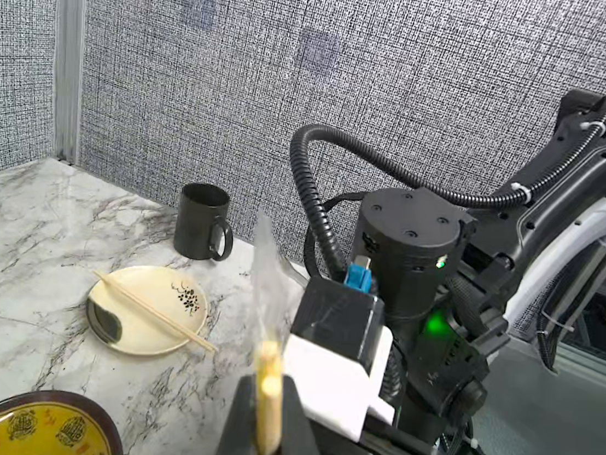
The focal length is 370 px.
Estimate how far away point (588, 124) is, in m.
0.33
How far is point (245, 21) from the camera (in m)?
0.65
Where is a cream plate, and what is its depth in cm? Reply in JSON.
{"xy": [127, 328], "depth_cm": 44.1}
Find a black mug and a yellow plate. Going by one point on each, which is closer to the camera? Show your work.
Black mug: at (203, 200), depth ≈ 62.4 cm
Yellow plate: at (35, 454), depth ≈ 30.7 cm
Depths: 30.7 < 62.4
Closer: yellow plate
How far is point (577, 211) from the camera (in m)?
0.30
